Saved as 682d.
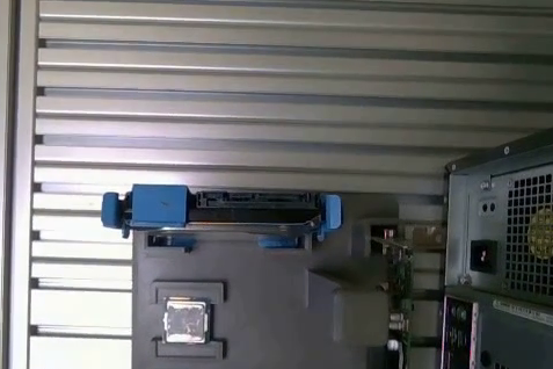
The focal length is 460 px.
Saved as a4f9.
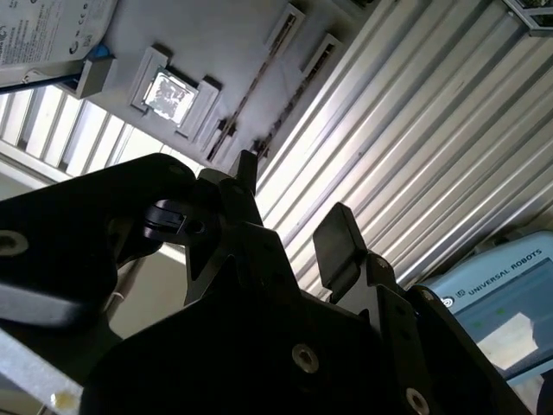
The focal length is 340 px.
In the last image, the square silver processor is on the left.
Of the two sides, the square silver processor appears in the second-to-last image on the left.
